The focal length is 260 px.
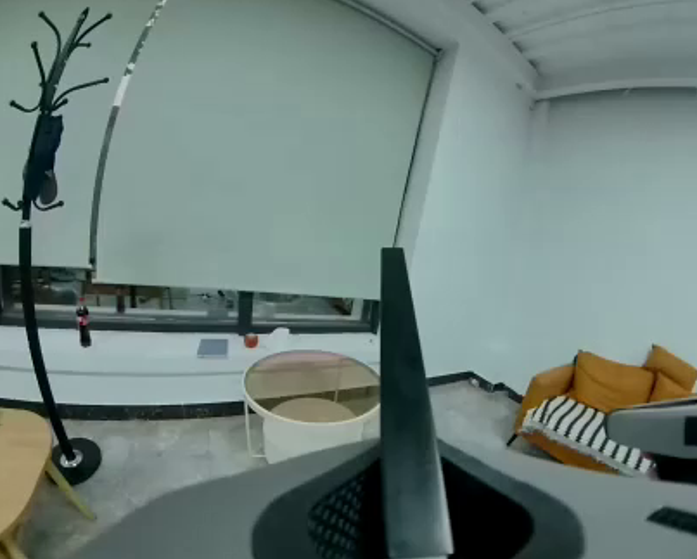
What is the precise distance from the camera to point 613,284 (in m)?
1.220

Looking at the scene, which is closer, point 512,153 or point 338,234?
point 338,234

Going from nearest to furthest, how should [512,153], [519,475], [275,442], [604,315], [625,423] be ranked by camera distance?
[519,475]
[625,423]
[275,442]
[604,315]
[512,153]

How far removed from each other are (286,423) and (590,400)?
67.49 inches

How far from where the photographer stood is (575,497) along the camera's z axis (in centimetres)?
3.4

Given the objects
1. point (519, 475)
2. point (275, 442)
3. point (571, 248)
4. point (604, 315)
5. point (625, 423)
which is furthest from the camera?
point (571, 248)

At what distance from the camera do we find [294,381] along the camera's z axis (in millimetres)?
1322

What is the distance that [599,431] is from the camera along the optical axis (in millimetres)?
797

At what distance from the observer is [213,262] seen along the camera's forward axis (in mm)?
1375

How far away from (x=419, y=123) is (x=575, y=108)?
139.1 centimetres

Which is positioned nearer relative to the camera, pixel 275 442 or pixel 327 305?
pixel 275 442

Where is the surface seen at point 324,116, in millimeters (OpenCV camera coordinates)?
(-168, -934, 1440)

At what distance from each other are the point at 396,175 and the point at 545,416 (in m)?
1.730

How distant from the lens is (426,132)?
1.617 metres

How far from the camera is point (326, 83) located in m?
1.396

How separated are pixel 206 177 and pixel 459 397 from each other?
7.273ft

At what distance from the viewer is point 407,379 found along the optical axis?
0.094m

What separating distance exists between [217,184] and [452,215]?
1.412 meters

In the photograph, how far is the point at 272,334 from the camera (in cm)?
145.4

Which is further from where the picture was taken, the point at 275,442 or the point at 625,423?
the point at 275,442

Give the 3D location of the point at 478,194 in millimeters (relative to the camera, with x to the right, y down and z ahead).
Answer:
(916, -647, 1733)

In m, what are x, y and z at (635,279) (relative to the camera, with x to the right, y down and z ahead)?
(1.845, -0.067, 1.086)

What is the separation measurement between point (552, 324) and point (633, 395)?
2.620 ft
